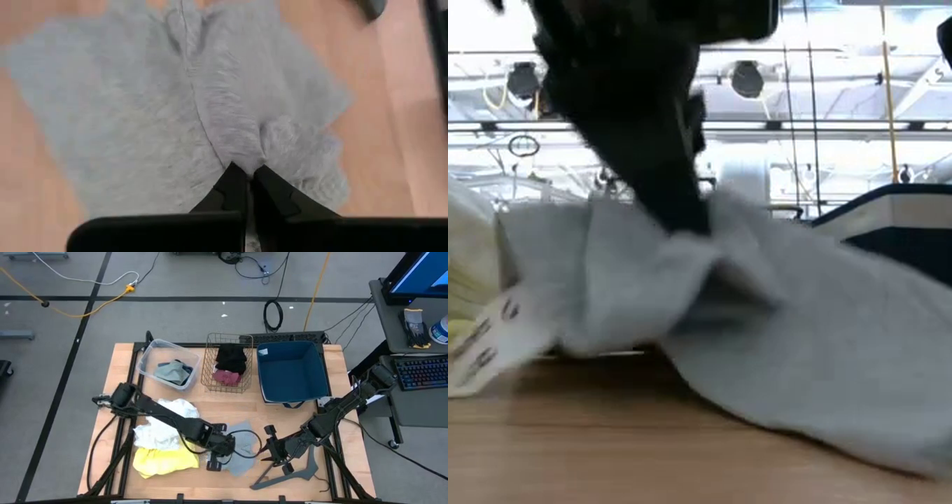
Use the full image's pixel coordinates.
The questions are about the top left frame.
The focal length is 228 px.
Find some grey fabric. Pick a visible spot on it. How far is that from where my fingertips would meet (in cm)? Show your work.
Where the fingertips would meet: at (246, 168), depth ≈ 11.0 cm
Grey fabric: at (161, 105), depth ≈ 15.2 cm
Ahead = object depth - fingertip depth = 15.2 - 11.0 = 4.2 cm
Right of the fingertips ≈ -5.3 cm
Down from the fingertips ≈ -3.5 cm
Total distance = √(ahead² + right² + down²) = √(4.2² + (-5.3)² + (-3.5)²) = 7.6 cm
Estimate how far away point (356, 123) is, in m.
0.169
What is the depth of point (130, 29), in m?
0.158
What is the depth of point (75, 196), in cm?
14.9
